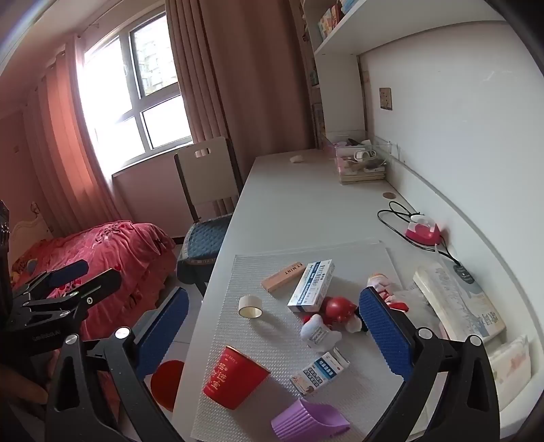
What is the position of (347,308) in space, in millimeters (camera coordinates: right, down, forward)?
(110, 111, 272)

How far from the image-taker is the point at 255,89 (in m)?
1.042

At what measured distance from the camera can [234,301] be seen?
388 mm

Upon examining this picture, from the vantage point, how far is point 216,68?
937 millimetres

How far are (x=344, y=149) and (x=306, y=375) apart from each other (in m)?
0.744

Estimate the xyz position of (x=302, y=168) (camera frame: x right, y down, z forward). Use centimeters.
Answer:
(14.1, -27.9, 91.3)

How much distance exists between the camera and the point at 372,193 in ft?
2.083

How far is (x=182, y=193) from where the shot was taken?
1589mm

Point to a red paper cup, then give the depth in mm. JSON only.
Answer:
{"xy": [235, 383], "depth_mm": 211}

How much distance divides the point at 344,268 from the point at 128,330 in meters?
0.404

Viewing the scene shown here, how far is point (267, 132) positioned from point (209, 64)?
0.590 meters

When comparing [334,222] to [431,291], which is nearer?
[431,291]

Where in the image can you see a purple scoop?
(306, 422)

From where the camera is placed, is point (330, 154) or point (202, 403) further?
point (330, 154)

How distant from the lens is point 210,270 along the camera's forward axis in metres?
1.041

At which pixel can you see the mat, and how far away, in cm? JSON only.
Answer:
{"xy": [343, 258], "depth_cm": 42.8}

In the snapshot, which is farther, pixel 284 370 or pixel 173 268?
pixel 173 268

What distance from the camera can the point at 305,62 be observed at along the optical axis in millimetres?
878

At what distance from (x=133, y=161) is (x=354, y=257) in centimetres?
188.1

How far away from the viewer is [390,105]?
1.822ft

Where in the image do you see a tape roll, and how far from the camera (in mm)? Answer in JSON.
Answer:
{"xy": [250, 306], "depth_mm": 330}

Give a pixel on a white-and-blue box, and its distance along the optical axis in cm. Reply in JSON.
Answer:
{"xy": [311, 287], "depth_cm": 34.7}

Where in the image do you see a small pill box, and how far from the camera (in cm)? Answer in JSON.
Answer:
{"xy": [320, 372], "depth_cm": 22.7}
